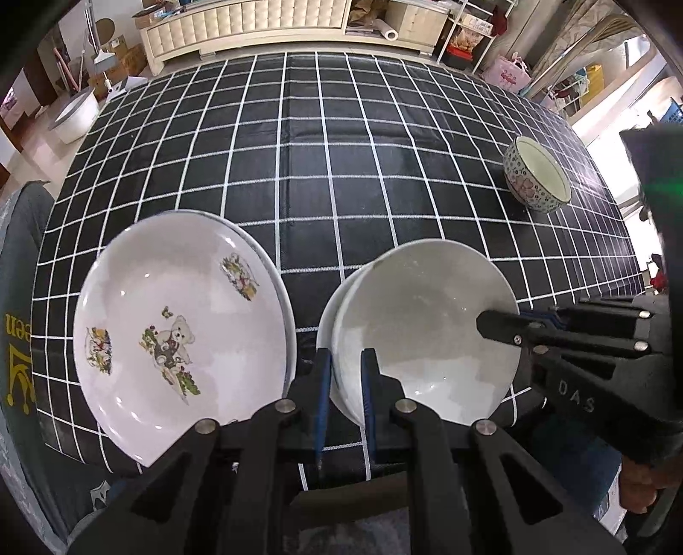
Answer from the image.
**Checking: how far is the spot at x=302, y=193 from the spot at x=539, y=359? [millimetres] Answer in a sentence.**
Measured point to point, the spot at x=302, y=193 and the spot at x=539, y=359 are 218 millimetres apart.

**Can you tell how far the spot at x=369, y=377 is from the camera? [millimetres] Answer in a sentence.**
Along the camera's viewing axis, the spot at x=369, y=377 is 94 millimetres out.

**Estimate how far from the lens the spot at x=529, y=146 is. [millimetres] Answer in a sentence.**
The camera sees the spot at x=529, y=146 at a depth of 248 millimetres.

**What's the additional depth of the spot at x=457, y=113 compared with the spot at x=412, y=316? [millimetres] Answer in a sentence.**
Along the optical axis, the spot at x=457, y=113 is offset behind the spot at x=412, y=316 by 146 millimetres.

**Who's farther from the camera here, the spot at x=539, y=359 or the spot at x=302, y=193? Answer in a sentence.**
In terms of distance to the camera, between the spot at x=539, y=359 and the spot at x=302, y=193 the larger belongs to the spot at x=302, y=193.

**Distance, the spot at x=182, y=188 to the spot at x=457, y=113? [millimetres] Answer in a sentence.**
Between the spot at x=182, y=188 and the spot at x=457, y=113, the distance is 381 millimetres.

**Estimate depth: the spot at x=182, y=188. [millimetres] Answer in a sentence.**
The distance from the camera to the spot at x=182, y=188 comes out to 210 millimetres.

